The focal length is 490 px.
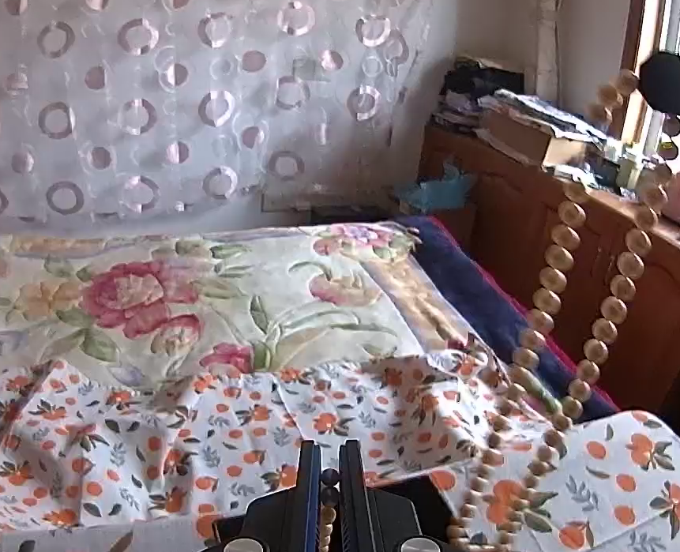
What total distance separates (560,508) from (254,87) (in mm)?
1878

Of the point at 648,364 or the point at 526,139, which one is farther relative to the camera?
the point at 526,139

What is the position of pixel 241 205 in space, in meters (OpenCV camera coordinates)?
(-0.425, -0.310, 2.070)

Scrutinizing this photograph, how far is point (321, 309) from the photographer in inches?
40.77

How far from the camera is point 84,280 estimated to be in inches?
40.13

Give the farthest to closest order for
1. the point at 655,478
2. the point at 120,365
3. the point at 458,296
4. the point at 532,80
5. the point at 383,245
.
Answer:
the point at 532,80 > the point at 383,245 > the point at 458,296 > the point at 120,365 > the point at 655,478

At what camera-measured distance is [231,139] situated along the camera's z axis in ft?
6.29

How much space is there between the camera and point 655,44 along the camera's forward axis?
4.973 feet

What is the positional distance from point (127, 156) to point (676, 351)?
203.4 centimetres

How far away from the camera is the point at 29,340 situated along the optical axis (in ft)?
2.62

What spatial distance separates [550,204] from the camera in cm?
159.3

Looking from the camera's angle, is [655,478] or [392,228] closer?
[655,478]

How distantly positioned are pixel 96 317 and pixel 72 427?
13.34 inches

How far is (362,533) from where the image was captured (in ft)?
0.27

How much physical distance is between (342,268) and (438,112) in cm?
131.4

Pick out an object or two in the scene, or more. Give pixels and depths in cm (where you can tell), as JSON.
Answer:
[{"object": "floral quilt", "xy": [174, 303], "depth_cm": 98.4}, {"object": "orange-print cloth", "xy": [632, 508], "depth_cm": 30.8}, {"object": "thin small-bead necklace", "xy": [325, 528]}]

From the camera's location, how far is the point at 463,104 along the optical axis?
6.732ft

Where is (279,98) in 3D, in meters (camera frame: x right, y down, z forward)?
(-0.242, -0.740, 1.912)
